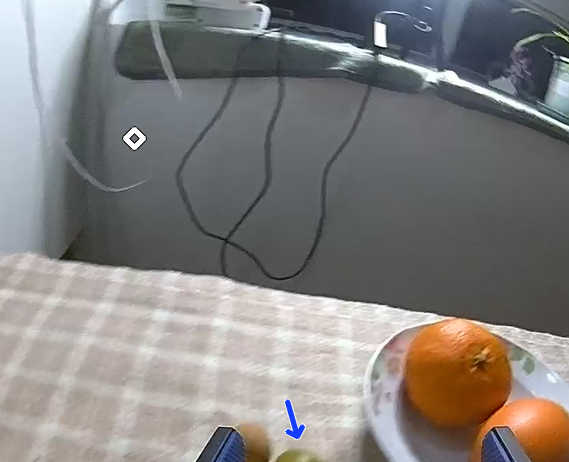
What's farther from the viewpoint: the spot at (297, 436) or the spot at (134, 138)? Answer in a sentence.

Between the spot at (297, 436) and the spot at (134, 138), the greater distance from the camera belongs to the spot at (134, 138).

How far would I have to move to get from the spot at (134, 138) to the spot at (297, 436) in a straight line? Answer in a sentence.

Going straight from the spot at (134, 138) to the spot at (297, 436) covers 48.7 cm.

